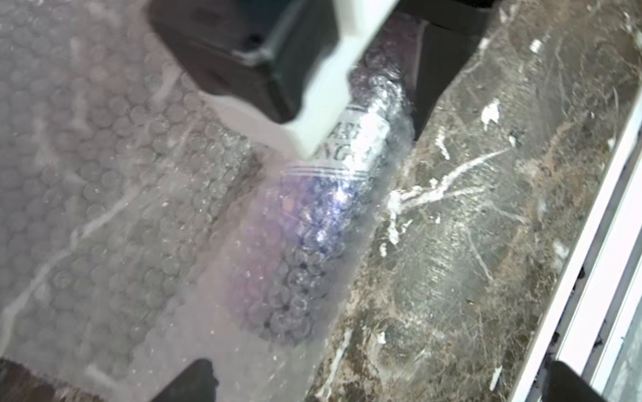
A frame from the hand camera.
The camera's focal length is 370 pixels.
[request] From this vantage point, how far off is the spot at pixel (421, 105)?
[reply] Approximately 16.6 cm.
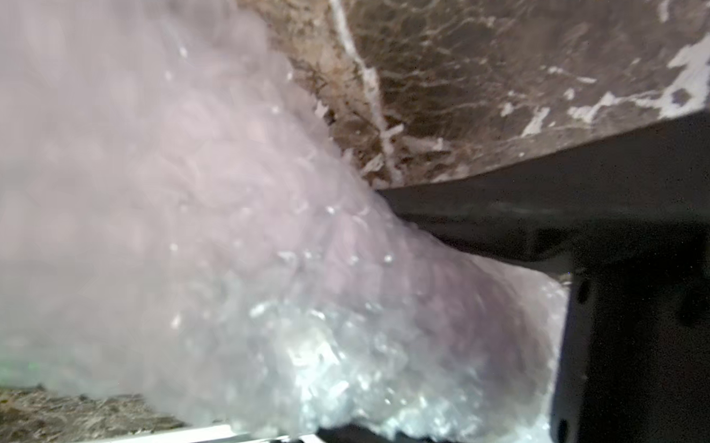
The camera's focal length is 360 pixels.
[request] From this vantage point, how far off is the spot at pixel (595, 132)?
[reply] Approximately 16.6 cm.
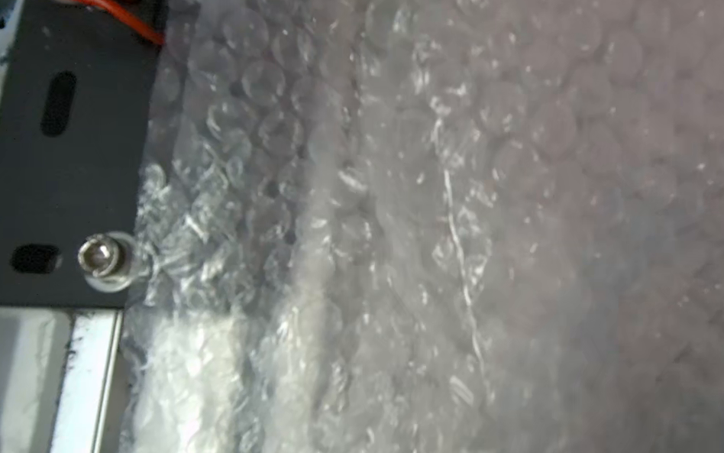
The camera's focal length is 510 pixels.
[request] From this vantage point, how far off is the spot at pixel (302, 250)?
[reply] Approximately 13.1 cm.
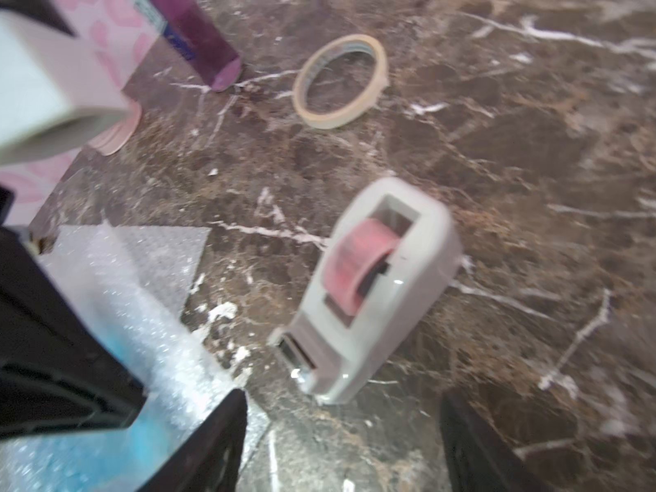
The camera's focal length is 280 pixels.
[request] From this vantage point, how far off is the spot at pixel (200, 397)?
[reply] Approximately 21.5 cm.
